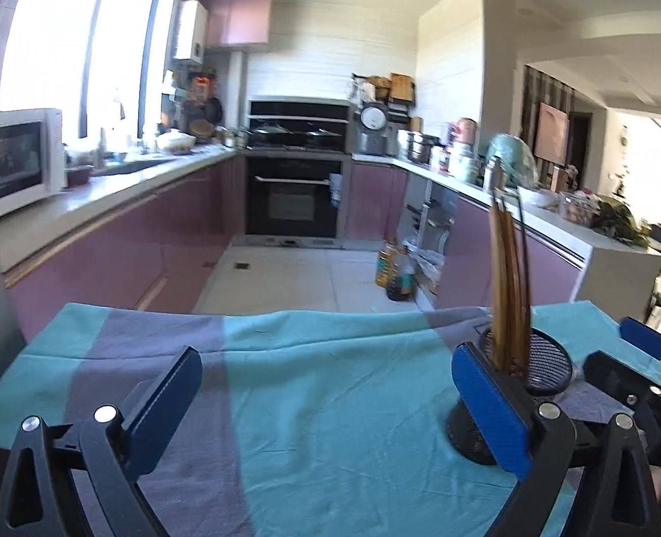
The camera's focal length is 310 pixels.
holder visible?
Yes
